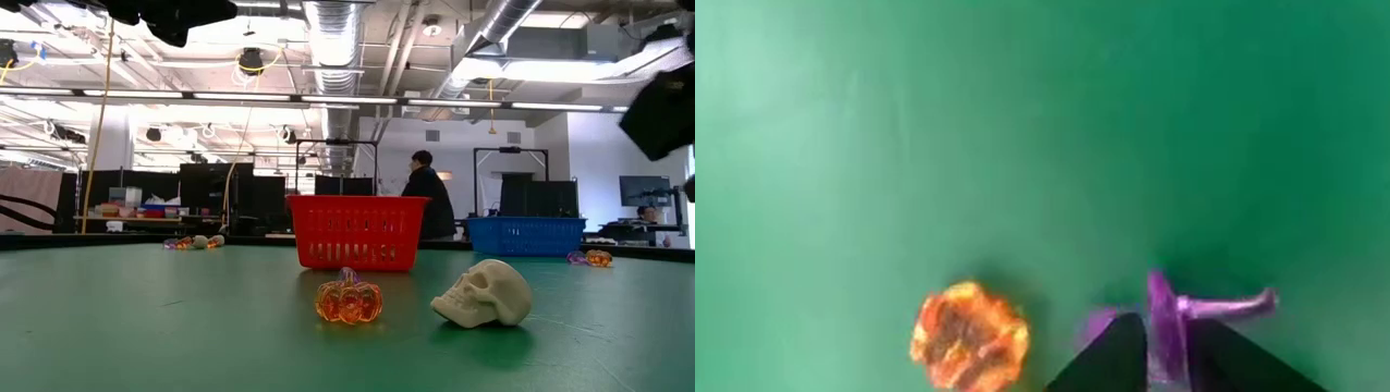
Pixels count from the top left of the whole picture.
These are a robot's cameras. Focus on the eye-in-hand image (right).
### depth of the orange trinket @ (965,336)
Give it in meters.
That's 0.113 meters.

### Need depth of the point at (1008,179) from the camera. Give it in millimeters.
Maybe 99 millimeters.

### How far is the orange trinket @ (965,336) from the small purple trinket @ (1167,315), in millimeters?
I get 37 millimeters.

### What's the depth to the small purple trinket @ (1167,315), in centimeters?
Around 9.9 centimeters.

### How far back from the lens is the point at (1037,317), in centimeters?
Looks like 10.9 centimeters.

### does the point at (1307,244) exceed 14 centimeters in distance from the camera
no

